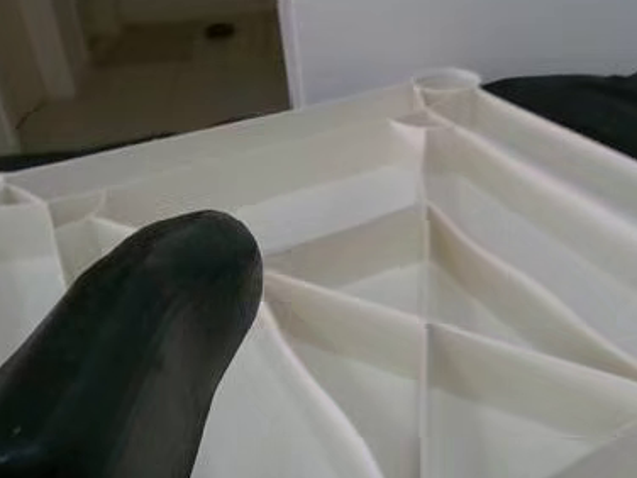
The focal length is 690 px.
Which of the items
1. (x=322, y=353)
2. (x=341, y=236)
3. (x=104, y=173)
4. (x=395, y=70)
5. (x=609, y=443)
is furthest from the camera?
(x=395, y=70)

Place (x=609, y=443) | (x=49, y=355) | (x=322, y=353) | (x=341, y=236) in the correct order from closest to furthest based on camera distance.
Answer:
(x=49, y=355)
(x=609, y=443)
(x=322, y=353)
(x=341, y=236)

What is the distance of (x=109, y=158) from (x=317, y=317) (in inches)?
8.45

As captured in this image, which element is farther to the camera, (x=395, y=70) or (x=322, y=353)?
(x=395, y=70)

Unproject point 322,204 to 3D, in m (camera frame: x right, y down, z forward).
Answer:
(0.003, -0.020, 0.405)

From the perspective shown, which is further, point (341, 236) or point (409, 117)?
point (409, 117)

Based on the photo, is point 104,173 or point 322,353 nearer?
point 322,353

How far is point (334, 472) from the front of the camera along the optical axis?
0.767 ft

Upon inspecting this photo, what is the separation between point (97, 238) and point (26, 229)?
0.045m

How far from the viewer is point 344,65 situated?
1.861ft

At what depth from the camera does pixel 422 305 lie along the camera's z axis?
0.305 meters

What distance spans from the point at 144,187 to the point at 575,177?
260 millimetres

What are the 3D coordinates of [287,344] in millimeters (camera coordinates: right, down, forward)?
(-12, 43, 287)

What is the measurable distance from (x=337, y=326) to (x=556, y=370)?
93 millimetres

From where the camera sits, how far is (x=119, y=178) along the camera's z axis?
44.1 cm

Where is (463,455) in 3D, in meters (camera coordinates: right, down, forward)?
(0.050, 0.074, 0.236)

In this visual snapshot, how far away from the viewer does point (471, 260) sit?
32.4 centimetres

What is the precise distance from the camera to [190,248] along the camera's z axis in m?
0.086

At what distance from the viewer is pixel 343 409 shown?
10.21 inches

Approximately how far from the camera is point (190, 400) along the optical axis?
81 millimetres

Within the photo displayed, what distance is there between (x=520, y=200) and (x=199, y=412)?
327mm

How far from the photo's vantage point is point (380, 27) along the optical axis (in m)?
0.554

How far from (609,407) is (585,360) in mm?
28
